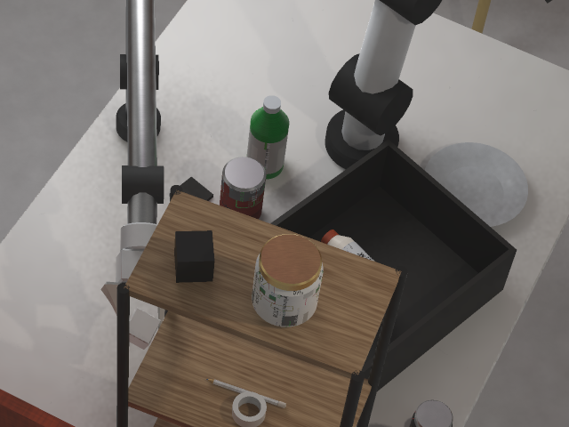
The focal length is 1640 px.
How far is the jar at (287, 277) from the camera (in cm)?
206.3
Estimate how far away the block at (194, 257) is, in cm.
206.6
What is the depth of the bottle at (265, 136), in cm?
284.8
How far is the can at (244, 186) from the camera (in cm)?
273.3
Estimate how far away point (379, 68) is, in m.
2.752
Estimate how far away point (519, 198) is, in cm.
290.1
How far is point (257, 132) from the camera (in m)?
2.807
